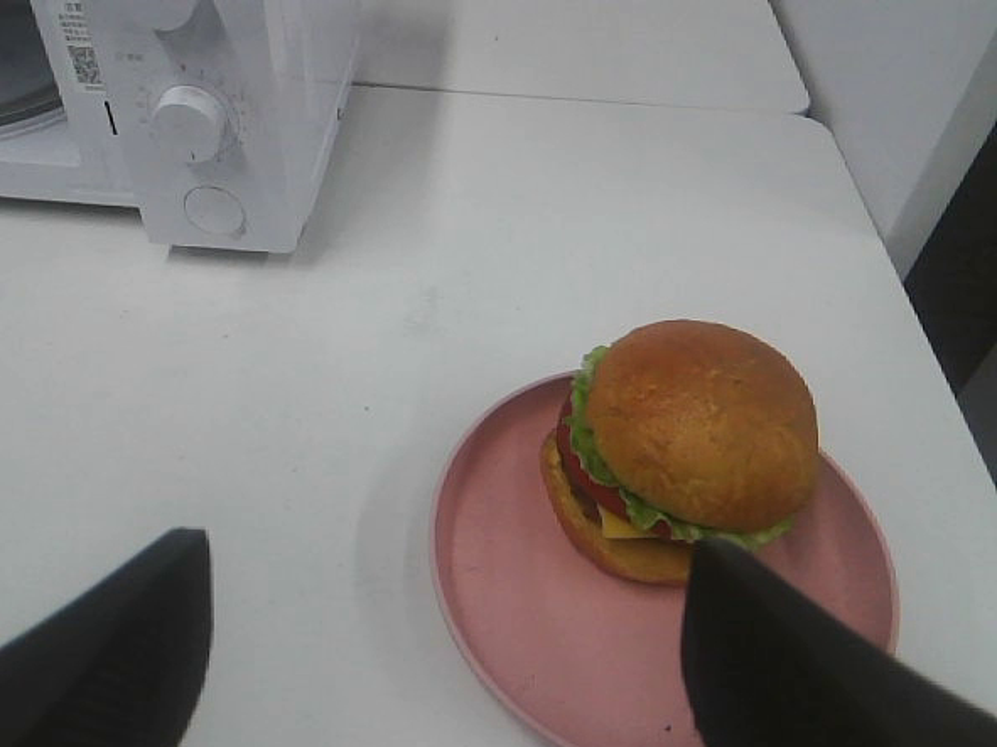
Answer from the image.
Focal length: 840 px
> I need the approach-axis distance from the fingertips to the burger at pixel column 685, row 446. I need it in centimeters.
~20.1 centimeters
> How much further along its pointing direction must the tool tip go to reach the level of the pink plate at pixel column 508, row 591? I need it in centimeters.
~21.7 centimeters
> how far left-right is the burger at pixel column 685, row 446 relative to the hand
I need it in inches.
3.8 inches to the right
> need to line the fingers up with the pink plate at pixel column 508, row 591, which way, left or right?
right
